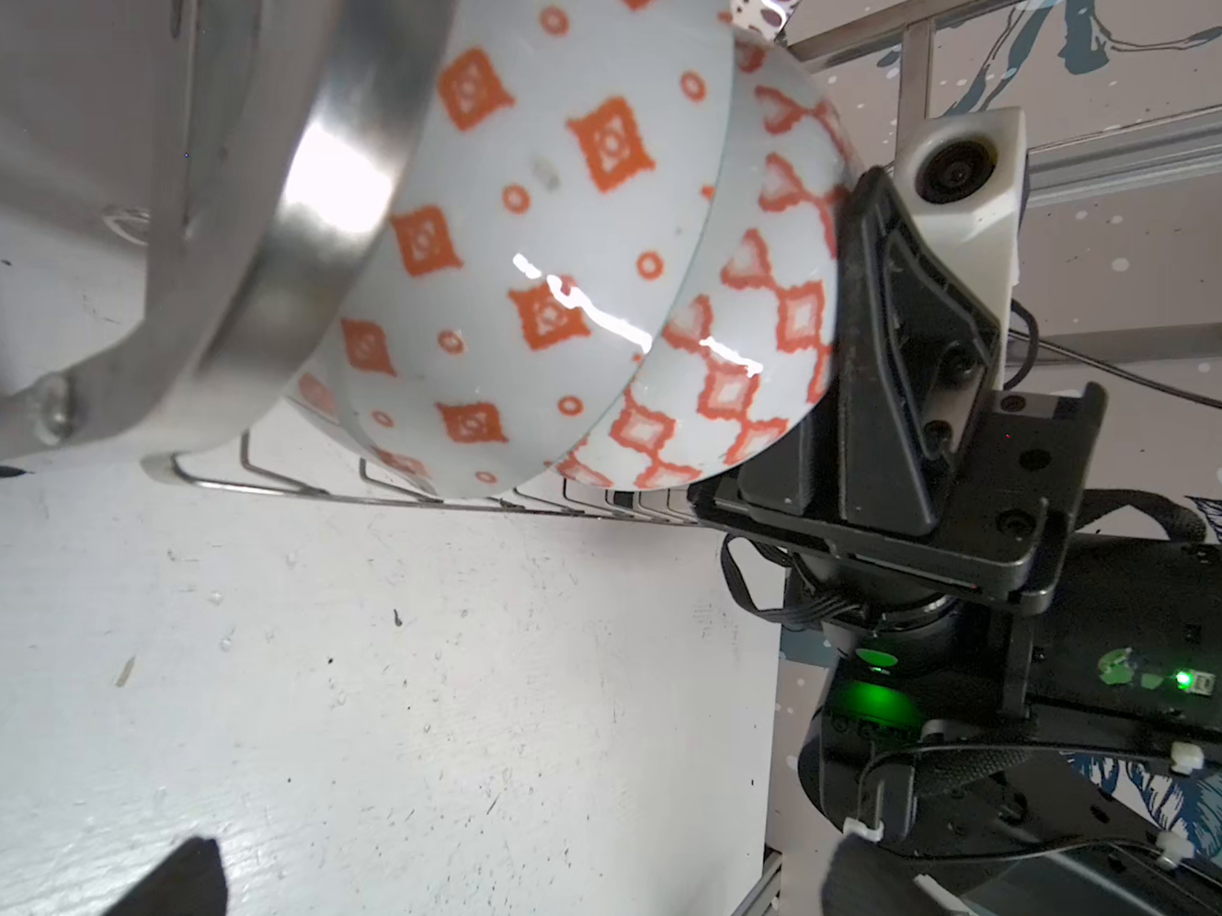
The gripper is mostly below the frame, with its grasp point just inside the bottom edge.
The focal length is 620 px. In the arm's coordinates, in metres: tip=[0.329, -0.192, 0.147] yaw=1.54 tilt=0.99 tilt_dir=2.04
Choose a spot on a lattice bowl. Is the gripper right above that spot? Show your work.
Lattice bowl: at (741, 381)
Spot straight below the gripper: (130, 688)
Error right in the picture ~ 0.066 m
Error up in the picture ~ 0.075 m
Picture right, in the arm's axes = (cos(yaw), sin(yaw)) = (cos(1.54), sin(1.54)) = (0.031, 1.000)
Picture up, in the arm's axes = (-sin(yaw), cos(yaw)) = (-1.000, 0.031)
Move = error right * picture right + error up * picture up = 0.066 * (0.031, 1.000) + 0.075 * (-1.000, 0.031) = (-0.073, 0.068) m
Target = tip + move = (0.329, -0.192) + (-0.073, 0.068) = (0.256, -0.124) m
Distance to move = sqrt((-0.073)**2 + 0.068**2) = 0.100 m
Lined up (within 0.02 m)? 0.100 >= 0.02, so no
